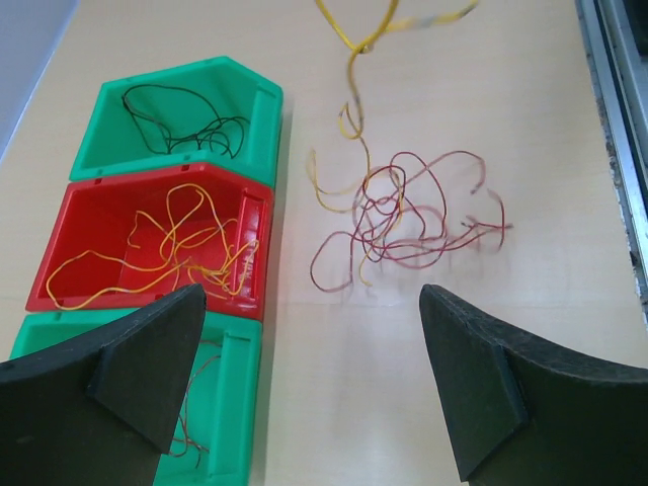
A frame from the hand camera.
<question>Which has the lower depth value, the spot at 585,194 or the spot at 483,417?</question>
<answer>the spot at 483,417</answer>
<question>In terms of depth, which comes first from the camera: the spot at 499,355 or the spot at 1,176?</question>
<answer>the spot at 499,355</answer>
<question>Distance of the spot at 508,132 from the lens in cm?</question>
<answer>~35.1 cm</answer>
